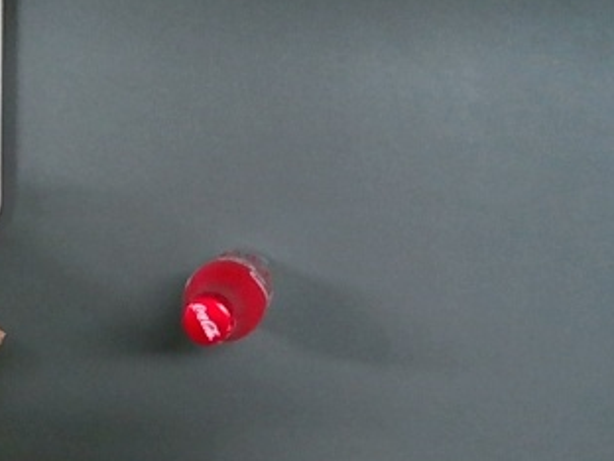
Can you measure the spot at pixel (284, 259) to the spot at pixel (410, 217)? Measure in mm.
Answer: 101
From where this photo was taken, how far away is the spot at pixel (284, 259)? Measure in mm.
Answer: 590
What distance separates the spot at pixel (248, 172) from the spot at pixel (79, 132)? Measure in mm.
Answer: 134
Range to the spot at pixel (219, 81)? Measure in mm.
Answer: 583
Is the spot at pixel (536, 375) less than 800 mm from the camera?
Answer: Yes
Depth of the spot at pixel (248, 172) from the viewer? Measure in mm.
Answer: 586
So how far away from us is the spot at pixel (410, 217) in this picture? Measure in mm.
Answer: 589
